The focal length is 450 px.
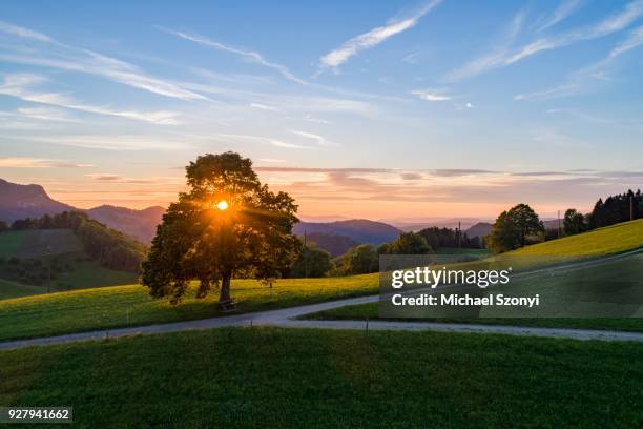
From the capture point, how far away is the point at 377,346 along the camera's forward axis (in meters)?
23.7

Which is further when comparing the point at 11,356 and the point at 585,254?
the point at 585,254

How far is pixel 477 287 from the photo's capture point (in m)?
42.5

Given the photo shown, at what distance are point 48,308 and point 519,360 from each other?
141 feet

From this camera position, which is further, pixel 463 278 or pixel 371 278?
pixel 371 278

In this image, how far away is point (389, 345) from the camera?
23656mm

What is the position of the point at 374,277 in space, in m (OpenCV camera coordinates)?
(6.67, 7.86, 57.12)

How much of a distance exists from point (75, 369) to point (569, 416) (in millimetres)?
22593

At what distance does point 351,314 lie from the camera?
105ft

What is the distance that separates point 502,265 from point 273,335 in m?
38.6

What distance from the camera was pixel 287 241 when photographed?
3866 centimetres

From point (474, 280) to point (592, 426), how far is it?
30208mm

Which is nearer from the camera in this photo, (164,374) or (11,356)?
(164,374)

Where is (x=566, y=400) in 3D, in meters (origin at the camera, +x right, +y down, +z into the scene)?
(9.79, 7.40, 18.12)

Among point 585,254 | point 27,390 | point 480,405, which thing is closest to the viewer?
point 480,405

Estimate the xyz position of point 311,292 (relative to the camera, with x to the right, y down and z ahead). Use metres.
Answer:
(-0.94, 7.36, 42.69)

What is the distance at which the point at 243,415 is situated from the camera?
58.1 ft

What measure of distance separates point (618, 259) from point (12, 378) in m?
55.9

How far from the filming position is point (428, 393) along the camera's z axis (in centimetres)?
1883

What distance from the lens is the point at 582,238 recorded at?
78.5m

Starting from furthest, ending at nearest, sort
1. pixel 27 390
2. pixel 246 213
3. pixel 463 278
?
pixel 463 278, pixel 246 213, pixel 27 390

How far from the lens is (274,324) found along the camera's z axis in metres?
30.0

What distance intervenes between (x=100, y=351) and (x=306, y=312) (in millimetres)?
14410
